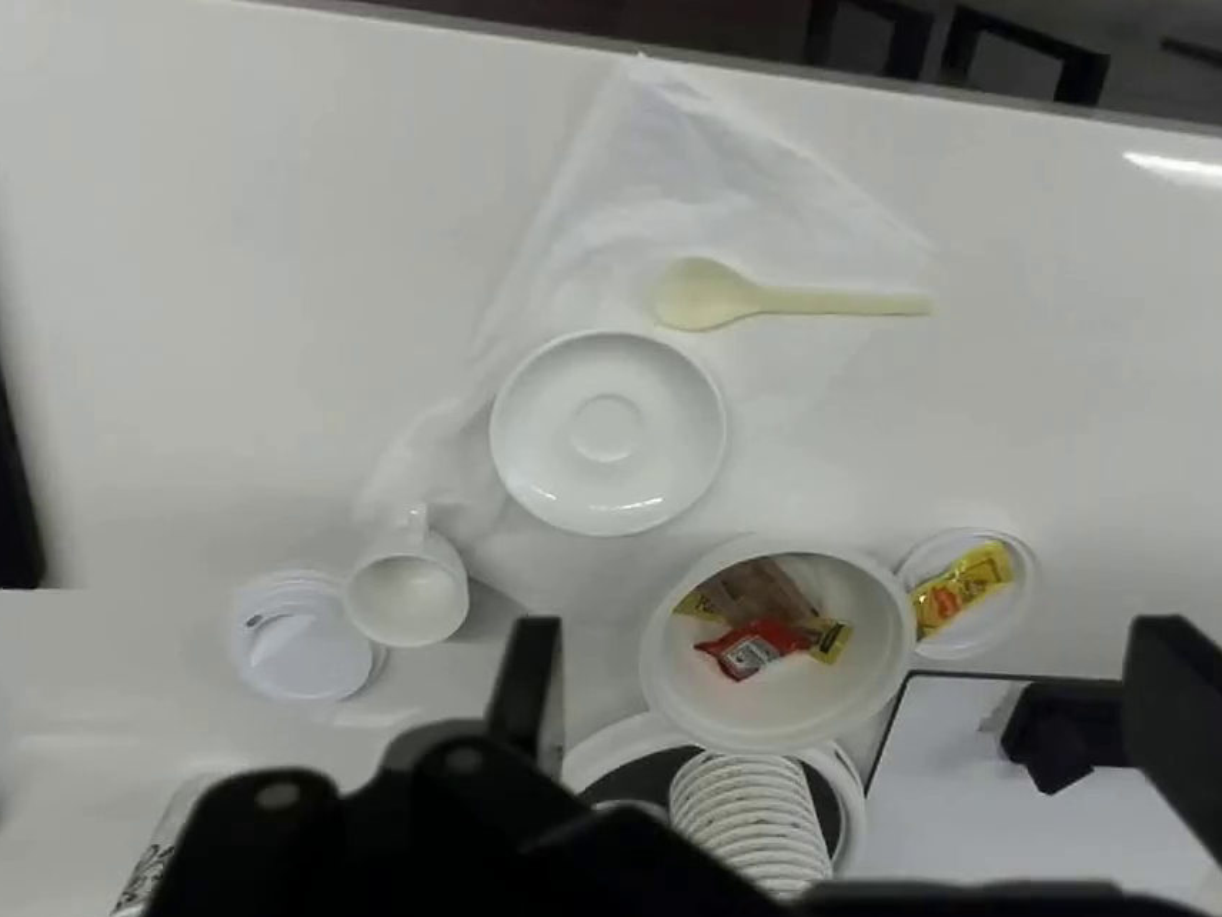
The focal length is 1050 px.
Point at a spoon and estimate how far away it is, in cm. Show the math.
Pixel: (708, 294)
Opposite edges: (654, 294), (922, 294)
Size in pixels = 922 - 654 = 268 px
True size ~ 13.3 cm
Depth = focal length * true size / size in pixels = 1050 * 13.3 / 268 = 52.1 cm
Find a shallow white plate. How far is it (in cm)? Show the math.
Pixel: (607, 416)
Opposite edges: (490, 434), (725, 434)
Size in pixels = 725 - 490 = 235 px
True size ~ 12.0 cm
Depth = focal length * true size / size in pixels = 1050 * 12.0 / 235 = 53.6 cm
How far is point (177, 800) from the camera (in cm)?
65.7
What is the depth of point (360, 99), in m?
0.452
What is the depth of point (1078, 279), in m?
0.522
